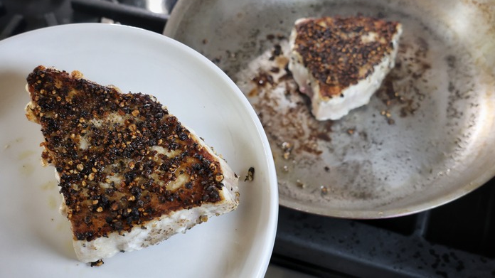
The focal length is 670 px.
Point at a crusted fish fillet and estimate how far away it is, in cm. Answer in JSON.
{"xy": [124, 164], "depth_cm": 34.0}
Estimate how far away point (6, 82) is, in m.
0.354
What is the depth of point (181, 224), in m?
0.336
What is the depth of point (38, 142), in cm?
35.1
